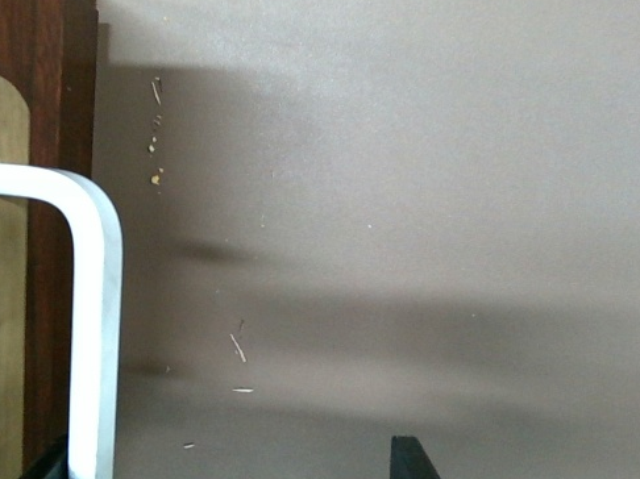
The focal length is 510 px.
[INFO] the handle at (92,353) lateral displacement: 3 cm to the left
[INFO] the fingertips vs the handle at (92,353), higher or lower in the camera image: lower
